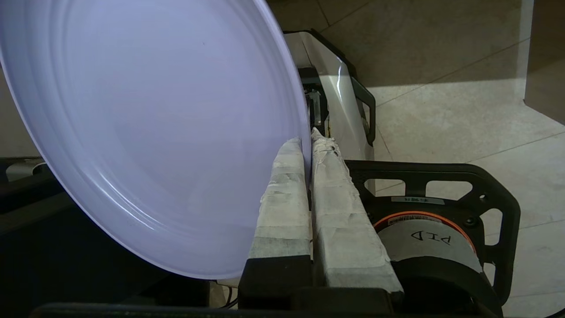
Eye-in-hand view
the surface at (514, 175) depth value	91.7cm
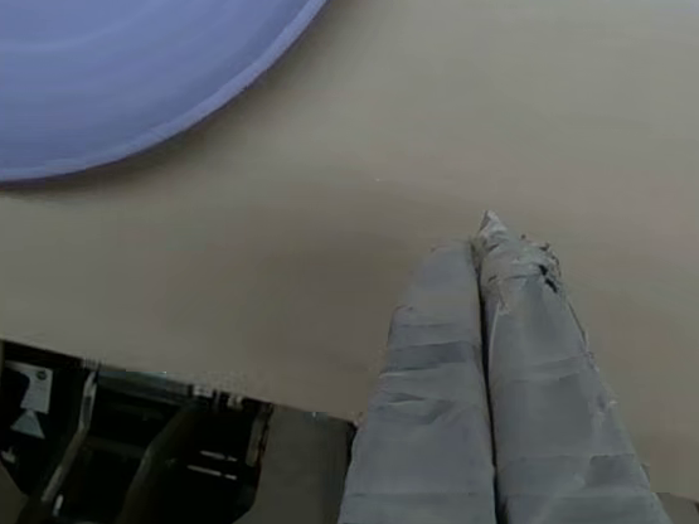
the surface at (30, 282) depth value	22.1cm
